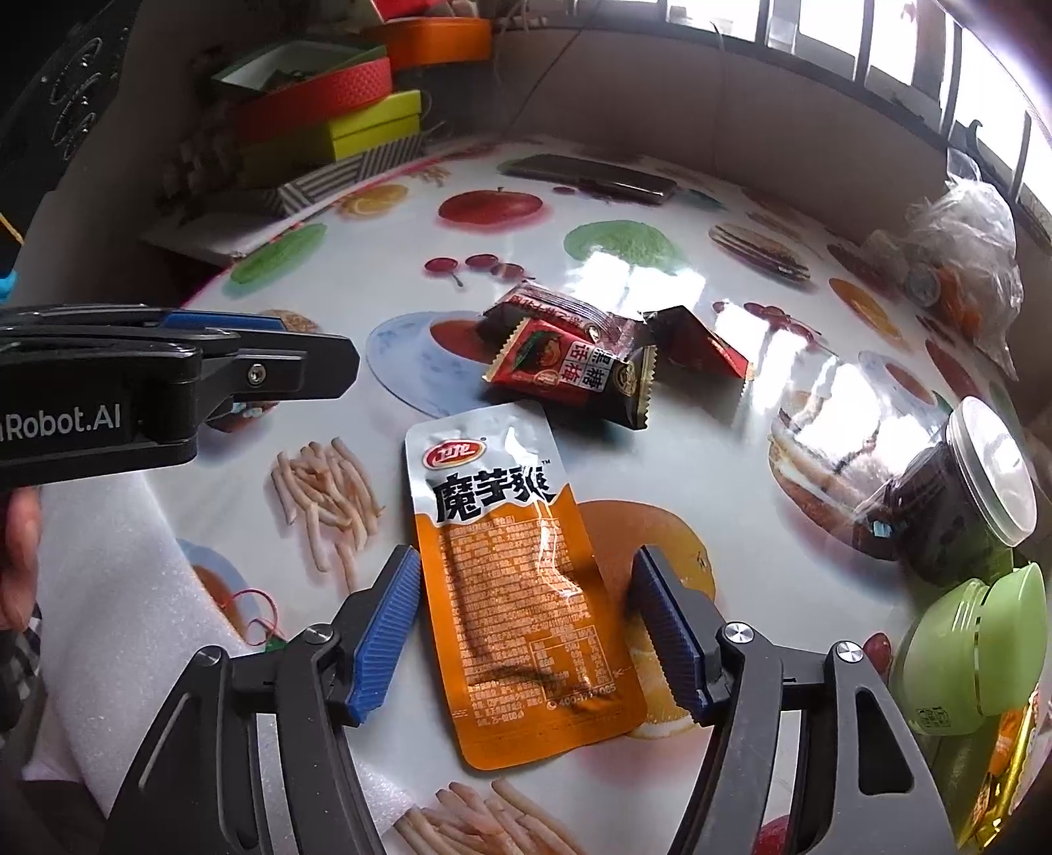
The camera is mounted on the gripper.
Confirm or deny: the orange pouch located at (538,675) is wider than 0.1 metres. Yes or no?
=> No
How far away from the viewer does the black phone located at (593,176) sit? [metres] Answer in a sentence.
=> The range from the camera to the black phone located at (593,176) is 0.32 metres.
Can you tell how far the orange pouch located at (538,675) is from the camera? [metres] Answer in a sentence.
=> The camera sees the orange pouch located at (538,675) at a depth of 0.10 metres.
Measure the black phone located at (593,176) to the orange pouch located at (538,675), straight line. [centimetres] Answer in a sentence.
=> The vector from the black phone located at (593,176) to the orange pouch located at (538,675) has a length of 40 centimetres.
